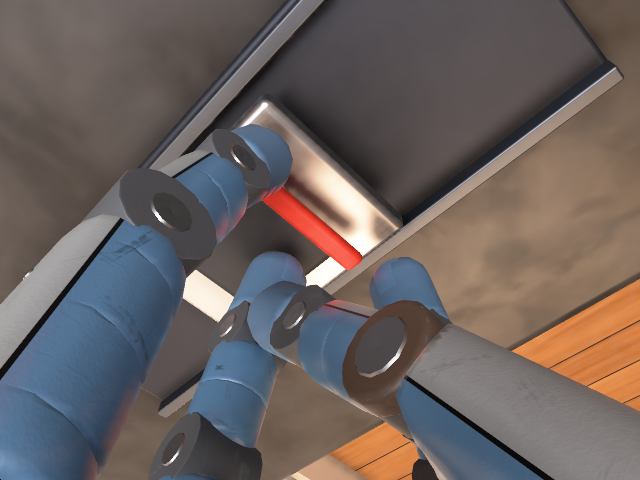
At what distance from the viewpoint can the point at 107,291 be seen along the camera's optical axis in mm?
77

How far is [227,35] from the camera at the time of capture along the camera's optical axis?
191 mm

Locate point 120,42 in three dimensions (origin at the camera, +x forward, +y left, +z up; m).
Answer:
(0.194, 0.071, 0.070)

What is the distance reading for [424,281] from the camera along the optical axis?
18.1 cm

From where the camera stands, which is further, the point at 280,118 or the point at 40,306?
the point at 280,118

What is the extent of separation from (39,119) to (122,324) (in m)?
0.170

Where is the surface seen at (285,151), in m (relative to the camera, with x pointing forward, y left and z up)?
(0.160, 0.010, 0.026)

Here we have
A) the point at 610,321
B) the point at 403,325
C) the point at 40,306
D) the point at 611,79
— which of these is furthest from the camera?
the point at 610,321

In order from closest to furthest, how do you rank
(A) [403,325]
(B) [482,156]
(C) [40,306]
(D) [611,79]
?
(C) [40,306] < (A) [403,325] < (D) [611,79] < (B) [482,156]

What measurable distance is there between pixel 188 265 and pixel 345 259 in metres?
0.101

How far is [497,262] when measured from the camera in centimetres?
24.1

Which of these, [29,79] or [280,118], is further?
[29,79]

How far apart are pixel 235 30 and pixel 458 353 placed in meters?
0.147

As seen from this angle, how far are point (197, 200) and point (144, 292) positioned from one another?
0.031 m

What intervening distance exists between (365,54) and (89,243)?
130 mm

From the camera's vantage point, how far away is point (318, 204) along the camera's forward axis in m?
0.196

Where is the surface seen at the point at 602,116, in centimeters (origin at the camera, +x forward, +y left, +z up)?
(20.2, -10.4, 4.6)

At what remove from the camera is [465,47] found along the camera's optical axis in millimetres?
182

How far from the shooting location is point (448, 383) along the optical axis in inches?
3.21

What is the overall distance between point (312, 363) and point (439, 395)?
0.046m

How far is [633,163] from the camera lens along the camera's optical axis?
8.33 inches

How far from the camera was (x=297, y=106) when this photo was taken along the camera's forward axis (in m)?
0.196
